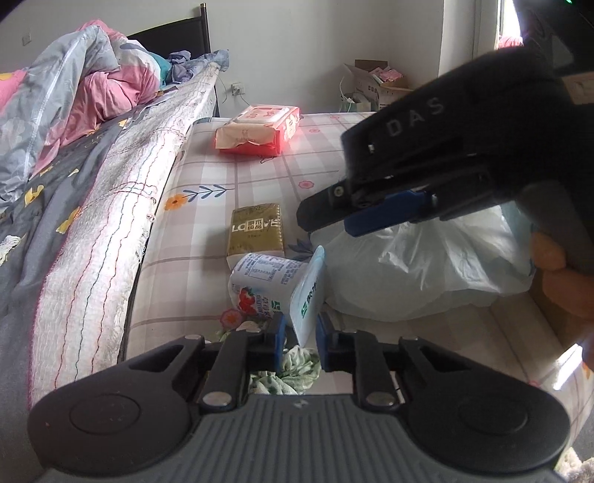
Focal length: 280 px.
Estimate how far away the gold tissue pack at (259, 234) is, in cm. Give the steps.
Actual size ≈ 5.4 cm
Edges: (227, 239), (282, 232)
Apparent size = sqrt((282 - 227)^2 + (239 - 232)^2) = 55 px
Depth = focal length * actual size / apparent size = 280 * 5.4 / 55 = 27.5 cm
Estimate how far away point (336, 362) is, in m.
0.09
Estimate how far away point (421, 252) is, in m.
0.19
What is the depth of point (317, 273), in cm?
21.3
